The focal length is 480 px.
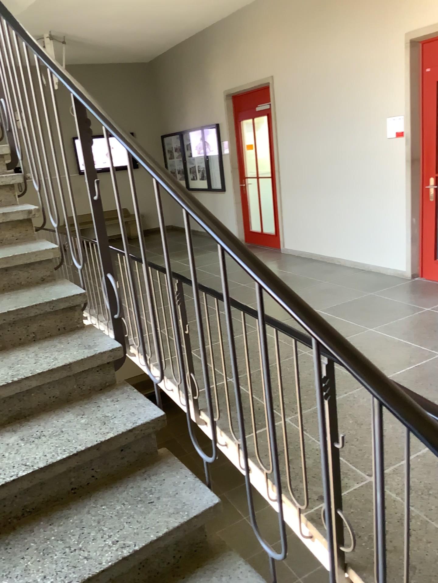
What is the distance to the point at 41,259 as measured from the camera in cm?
219

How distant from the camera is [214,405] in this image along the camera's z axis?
2.76m

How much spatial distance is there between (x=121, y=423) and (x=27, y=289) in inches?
34.1

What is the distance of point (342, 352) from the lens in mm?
936

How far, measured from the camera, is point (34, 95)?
2066 mm

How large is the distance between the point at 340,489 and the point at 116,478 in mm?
831

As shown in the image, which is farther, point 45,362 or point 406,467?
point 45,362

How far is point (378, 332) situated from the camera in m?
3.97

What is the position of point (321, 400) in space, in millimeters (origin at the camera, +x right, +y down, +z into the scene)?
(250, 279, 1165)

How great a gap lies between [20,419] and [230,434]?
1359 mm

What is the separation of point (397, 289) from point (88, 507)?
4098 millimetres

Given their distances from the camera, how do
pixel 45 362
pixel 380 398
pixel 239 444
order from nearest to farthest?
pixel 380 398 < pixel 45 362 < pixel 239 444

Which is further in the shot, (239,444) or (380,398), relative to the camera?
(239,444)

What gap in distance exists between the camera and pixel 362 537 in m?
1.74

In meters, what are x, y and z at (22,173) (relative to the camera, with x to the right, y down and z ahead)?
(-1.06, -0.61, 2.64)

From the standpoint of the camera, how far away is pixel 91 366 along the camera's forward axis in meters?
1.79

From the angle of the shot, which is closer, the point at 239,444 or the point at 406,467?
the point at 406,467

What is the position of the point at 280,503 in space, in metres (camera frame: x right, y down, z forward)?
(0.28, 0.99, 2.20)

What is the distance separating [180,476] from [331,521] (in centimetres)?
66

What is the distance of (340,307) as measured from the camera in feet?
14.9

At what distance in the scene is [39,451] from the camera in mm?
1464

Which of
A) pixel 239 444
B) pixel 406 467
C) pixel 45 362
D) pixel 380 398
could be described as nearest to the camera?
pixel 380 398

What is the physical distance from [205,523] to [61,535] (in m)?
0.42
